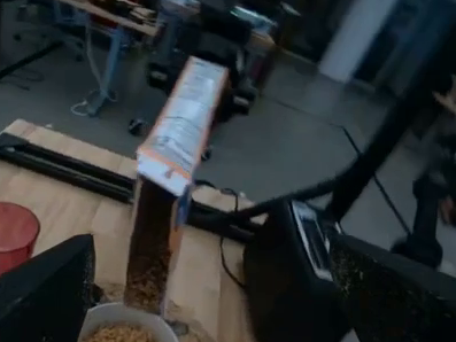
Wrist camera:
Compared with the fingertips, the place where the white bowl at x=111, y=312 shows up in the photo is lower.
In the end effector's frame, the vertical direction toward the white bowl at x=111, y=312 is down.
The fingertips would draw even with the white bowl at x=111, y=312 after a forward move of 32 cm.
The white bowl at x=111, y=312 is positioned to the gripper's left.
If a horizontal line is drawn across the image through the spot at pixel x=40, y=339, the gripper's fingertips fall above it.
